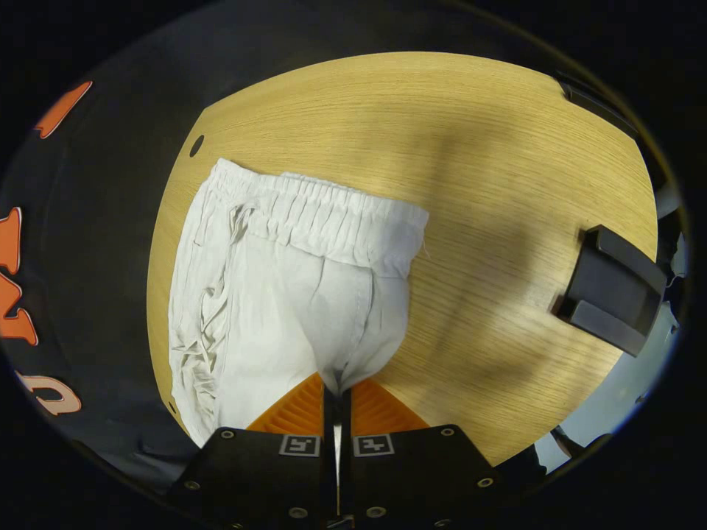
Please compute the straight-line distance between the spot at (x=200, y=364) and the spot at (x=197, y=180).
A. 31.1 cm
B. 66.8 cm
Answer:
A. 31.1 cm
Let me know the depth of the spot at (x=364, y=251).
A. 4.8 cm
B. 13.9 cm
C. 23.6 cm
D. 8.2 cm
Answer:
B. 13.9 cm
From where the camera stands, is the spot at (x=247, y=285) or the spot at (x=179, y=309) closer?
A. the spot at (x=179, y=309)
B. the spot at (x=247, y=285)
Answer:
B. the spot at (x=247, y=285)
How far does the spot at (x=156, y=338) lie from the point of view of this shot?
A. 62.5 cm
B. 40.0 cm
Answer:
B. 40.0 cm
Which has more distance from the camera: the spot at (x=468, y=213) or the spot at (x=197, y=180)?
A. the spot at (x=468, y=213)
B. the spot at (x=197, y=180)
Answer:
B. the spot at (x=197, y=180)
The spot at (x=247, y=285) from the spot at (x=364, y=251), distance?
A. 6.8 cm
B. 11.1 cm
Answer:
B. 11.1 cm
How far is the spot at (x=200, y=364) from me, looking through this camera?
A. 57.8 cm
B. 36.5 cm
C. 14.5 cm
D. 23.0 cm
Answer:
D. 23.0 cm
